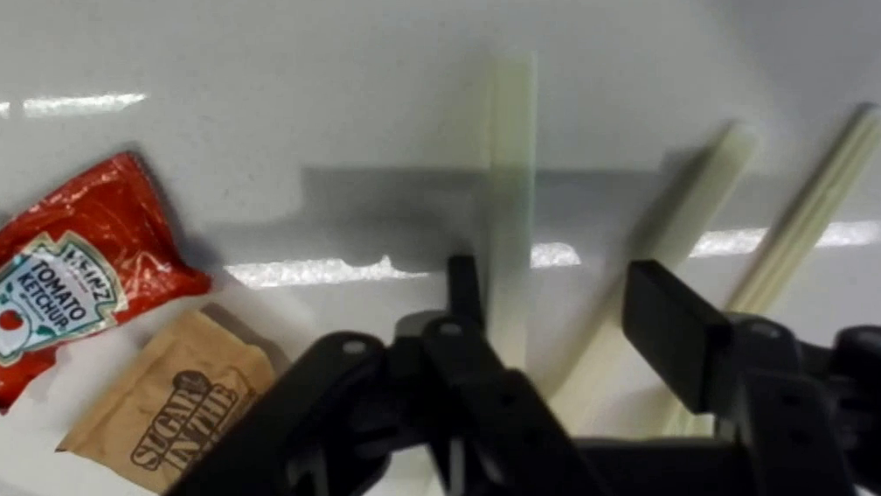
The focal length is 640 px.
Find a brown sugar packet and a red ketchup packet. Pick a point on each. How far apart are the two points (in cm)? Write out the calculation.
Brown sugar packet: pixel (180, 403), depth ≈ 16.7 cm
Red ketchup packet: pixel (52, 280), depth ≈ 15.2 cm
Difference in the image plane ≈ 4.1 cm
Depth difference = 16.7 - 15.2 = 1.5 cm
Distance = √(difference in the image plane² + depth difference²) = √(4.1² + 1.5²) = 4.4 cm
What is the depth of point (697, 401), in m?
0.129
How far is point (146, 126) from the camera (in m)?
0.148
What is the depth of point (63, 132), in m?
0.146
